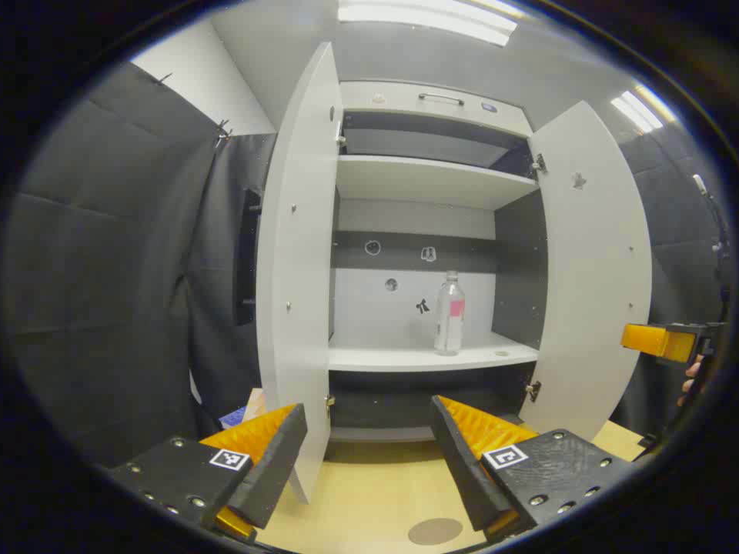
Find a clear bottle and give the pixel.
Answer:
(449, 312)

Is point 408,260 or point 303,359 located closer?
point 303,359

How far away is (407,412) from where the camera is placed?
539 mm

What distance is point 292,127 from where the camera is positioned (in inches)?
7.09

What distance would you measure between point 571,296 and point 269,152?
1.485 meters

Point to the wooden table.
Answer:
(368, 492)

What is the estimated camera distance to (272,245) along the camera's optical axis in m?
0.169

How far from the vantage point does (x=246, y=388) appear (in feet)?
3.175

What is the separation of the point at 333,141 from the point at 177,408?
1.268 m

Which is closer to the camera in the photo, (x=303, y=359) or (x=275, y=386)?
(x=275, y=386)

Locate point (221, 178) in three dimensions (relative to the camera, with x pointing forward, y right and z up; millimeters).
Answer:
(1045, -784, 609)

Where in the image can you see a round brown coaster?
(435,530)

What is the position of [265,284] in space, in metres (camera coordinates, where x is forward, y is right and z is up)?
(0.167, -0.075, -0.006)

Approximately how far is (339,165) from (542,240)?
20.83 inches

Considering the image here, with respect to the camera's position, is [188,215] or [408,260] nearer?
[408,260]

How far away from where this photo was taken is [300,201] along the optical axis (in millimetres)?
230

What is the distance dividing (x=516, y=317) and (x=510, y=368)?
0.167m

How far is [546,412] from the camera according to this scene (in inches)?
14.44

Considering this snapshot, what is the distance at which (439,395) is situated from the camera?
63.2cm

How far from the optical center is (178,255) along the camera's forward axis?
853 mm
